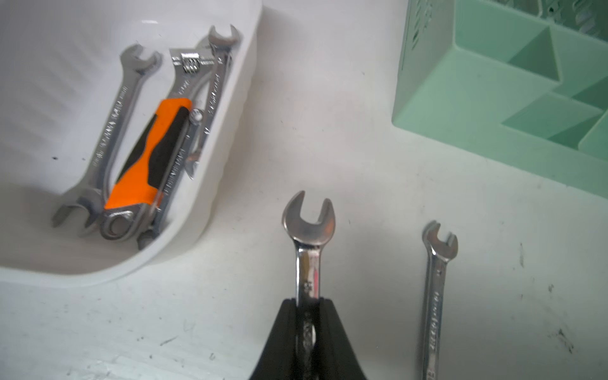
Question: Which is further off, pixel (70, 228) or pixel (178, 93)?
Answer: pixel (178, 93)

Question: Check if pixel (182, 68) is closer to camera than pixel (158, 144).
Answer: no

Question: I'd like the distance from the camera to pixel (487, 310). (Unit: millimeters) Roughly is fine. Just the number.
Answer: 182

Question: Say the depth of pixel (63, 341). (Unit: millimeters) Roughly is fine. Just the number.
Answer: 136

Question: Quick one: depth of pixel (391, 107)? (Unit: millimeters) Roughly is fine. Just the number.
Answer: 237

